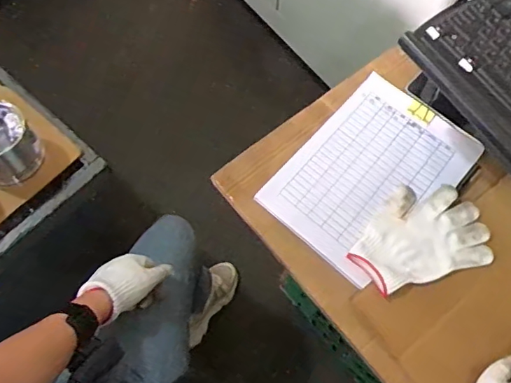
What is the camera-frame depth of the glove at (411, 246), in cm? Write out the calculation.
Opposite edges: (346, 255), (480, 214)
Actual size across the view ≈ 19.5 cm
Size in pixels = √((480 − 346)² + (255 − 214)²) = 140 px
Focal length ≈ 480 px
Distance = focal length × actual size ÷ size in pixels = 480 × 19.5 ÷ 140 = 66.9 cm
